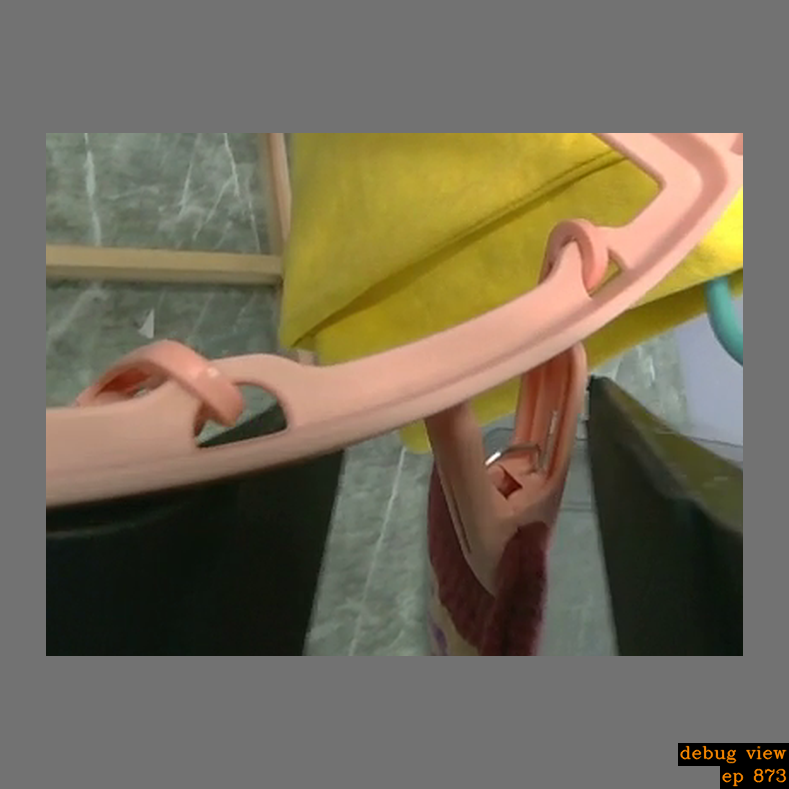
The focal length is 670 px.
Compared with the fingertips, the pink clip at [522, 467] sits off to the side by 0.5 inches to the right.
